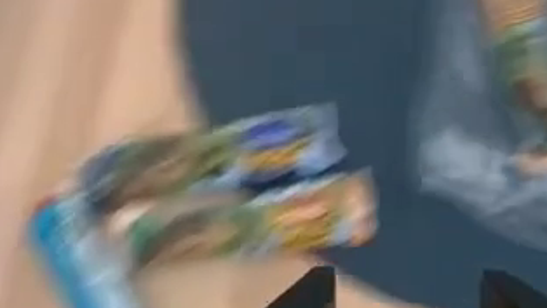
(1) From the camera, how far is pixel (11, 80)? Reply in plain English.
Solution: In camera coordinates, pixel (11, 80) has a depth of 33.7 cm.
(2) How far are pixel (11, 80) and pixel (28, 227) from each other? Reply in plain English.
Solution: Straight-line distance, pixel (11, 80) to pixel (28, 227): 8.2 cm.
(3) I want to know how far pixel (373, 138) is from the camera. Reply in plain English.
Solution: Pixel (373, 138) appears at a camera distance of 31.7 cm.
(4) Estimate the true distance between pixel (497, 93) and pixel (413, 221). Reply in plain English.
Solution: Pixel (413, 221) lies at a distance from pixel (497, 93) of about 9.2 cm.
